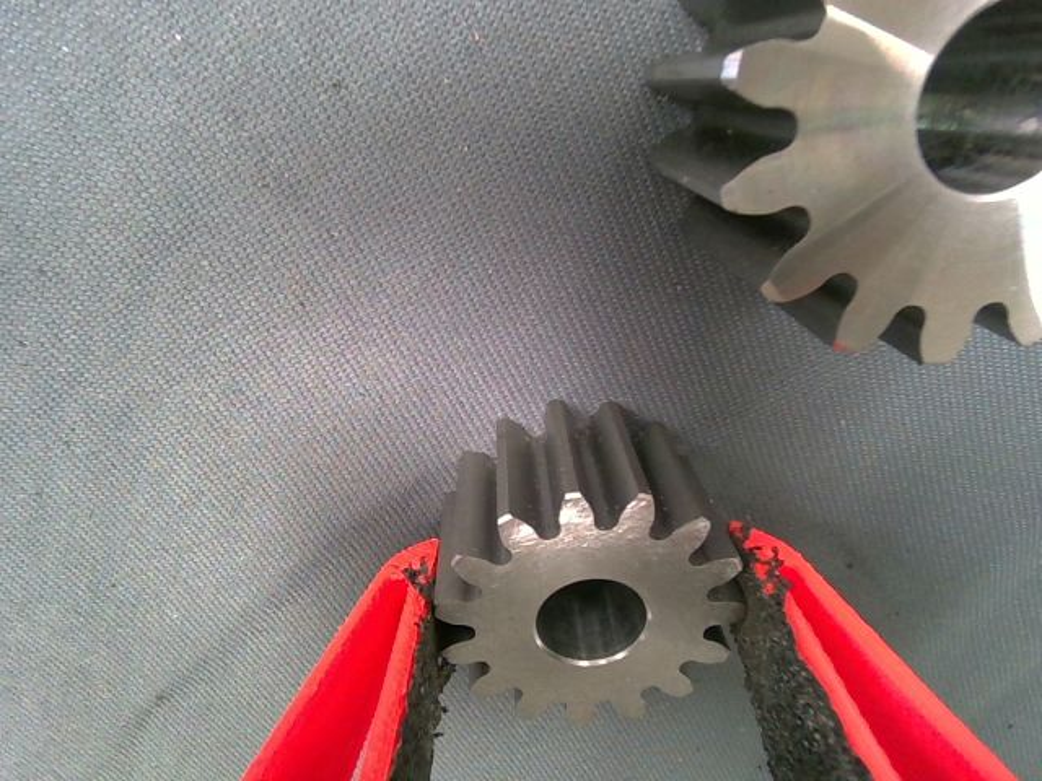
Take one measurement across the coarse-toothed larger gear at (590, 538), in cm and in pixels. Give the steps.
Real span: about 4.4 cm
Edge pixels: (585, 720), (595, 416)
Span in pixels = sqrt((595 - 585)^2 + (720 - 416)^2) = 304 px
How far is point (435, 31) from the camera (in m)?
0.074
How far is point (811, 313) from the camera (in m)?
0.065
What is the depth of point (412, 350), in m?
0.090
